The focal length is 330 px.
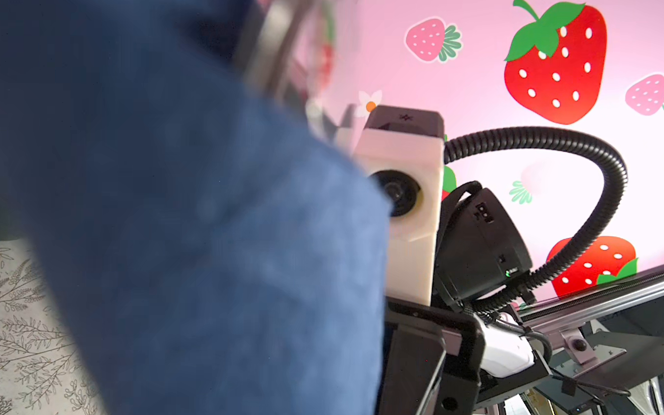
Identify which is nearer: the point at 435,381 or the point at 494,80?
the point at 435,381

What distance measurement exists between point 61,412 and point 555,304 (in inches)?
32.95

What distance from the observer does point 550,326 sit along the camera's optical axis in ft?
2.304

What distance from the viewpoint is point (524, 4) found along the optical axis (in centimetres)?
57.1

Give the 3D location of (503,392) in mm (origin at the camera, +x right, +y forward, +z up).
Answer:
(229, 436, -231)

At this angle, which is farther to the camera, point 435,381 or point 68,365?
point 68,365

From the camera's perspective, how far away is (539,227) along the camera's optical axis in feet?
2.196

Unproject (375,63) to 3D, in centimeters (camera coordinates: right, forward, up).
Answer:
(7.9, 61.7, 24.7)

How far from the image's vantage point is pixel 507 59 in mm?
594

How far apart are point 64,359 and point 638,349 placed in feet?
2.920

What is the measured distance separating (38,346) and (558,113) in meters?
0.794

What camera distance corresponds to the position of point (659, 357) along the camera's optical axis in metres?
0.555

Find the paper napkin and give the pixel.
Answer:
(198, 242)

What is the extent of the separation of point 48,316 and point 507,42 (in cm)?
73.5

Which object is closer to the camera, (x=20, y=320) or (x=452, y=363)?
(x=452, y=363)

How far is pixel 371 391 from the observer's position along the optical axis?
7.7 cm

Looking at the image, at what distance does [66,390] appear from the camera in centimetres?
29.3

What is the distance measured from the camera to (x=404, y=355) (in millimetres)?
125
